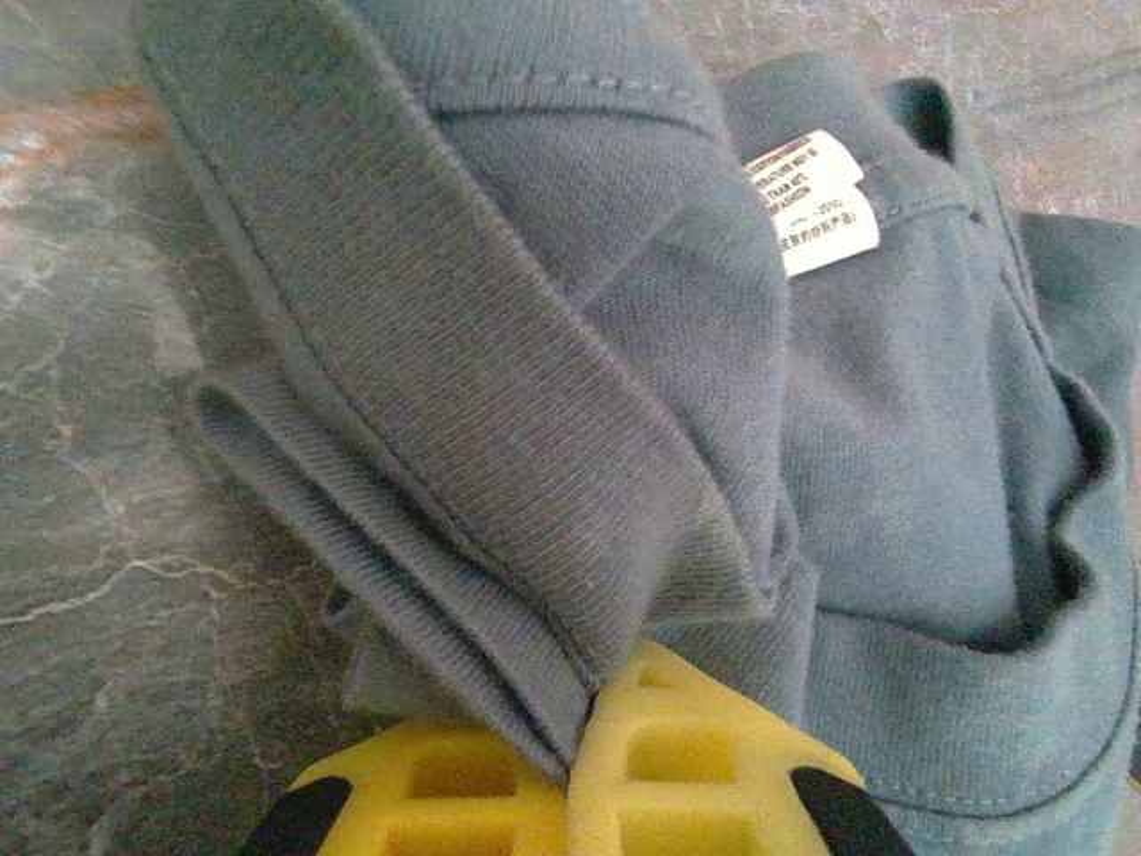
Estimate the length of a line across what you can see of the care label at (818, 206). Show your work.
Real span: about 2.1 cm
Edges: (791, 141), (840, 260)
Span in the image = sqrt((840 - 791)^2 + (260 - 141)^2) = 129 px
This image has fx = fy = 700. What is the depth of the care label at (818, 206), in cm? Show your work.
Distance = focal length * real span / span in the image = 700 * 2.1 / 129 = 11.4 cm
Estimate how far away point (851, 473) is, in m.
0.117
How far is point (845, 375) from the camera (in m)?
0.122
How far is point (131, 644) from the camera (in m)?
0.073
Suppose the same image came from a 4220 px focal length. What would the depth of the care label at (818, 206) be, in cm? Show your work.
Distance = focal length * real span / span in the image = 4220 * 2.1 / 129 = 68.7 cm
